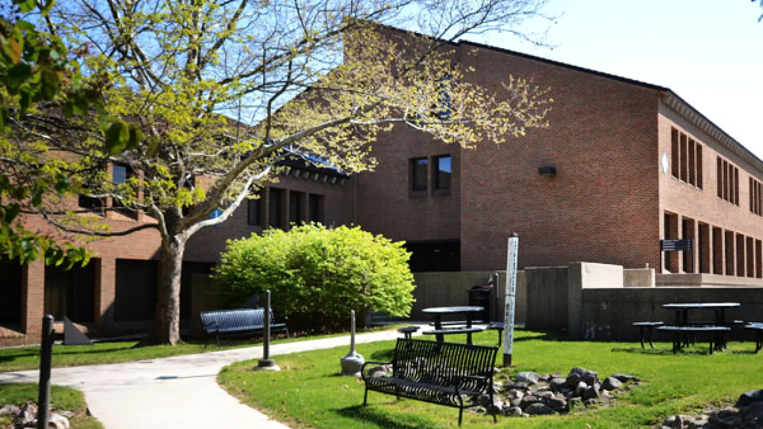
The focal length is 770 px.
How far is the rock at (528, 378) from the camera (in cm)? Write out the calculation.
Opposite edges: (514, 376), (539, 378)
Physical size ≈ 37.1 cm
Size in pixels = √((539 − 514)² + (378 − 376)²) = 25 px
Depth = focal length × physical size ÷ size in pixels = 770 × 37.1 ÷ 25 = 1142.7 cm
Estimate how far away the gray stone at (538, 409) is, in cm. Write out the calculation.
Opposite edges: (524, 411), (555, 411)
Physical size ≈ 38.8 cm
Size in pixels = 555 − 524 = 31 px
Depth = focal length × physical size ÷ size in pixels = 770 × 38.8 ÷ 31 = 963.7 cm
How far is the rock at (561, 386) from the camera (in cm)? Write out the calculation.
Opposite edges: (548, 384), (570, 387)
Physical size ≈ 30.7 cm
Size in pixels = √((570 − 548)² + (387 − 384)²) = 22 px
Depth = focal length × physical size ÷ size in pixels = 770 × 30.7 ÷ 22 = 1074.5 cm
